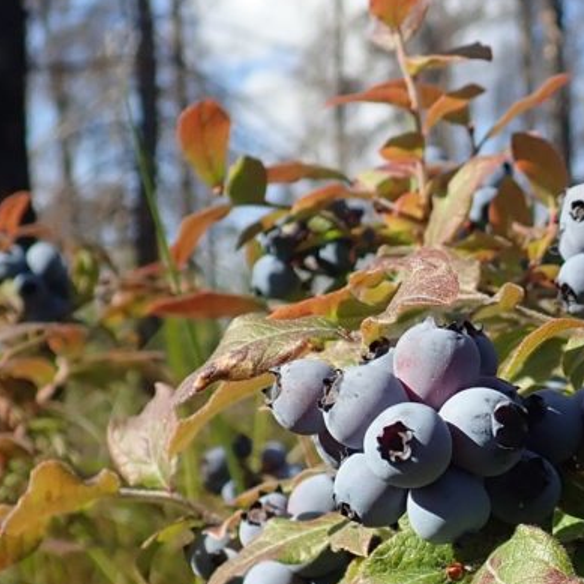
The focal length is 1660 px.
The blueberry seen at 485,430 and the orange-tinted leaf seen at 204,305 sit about 4.1 inches from each other.
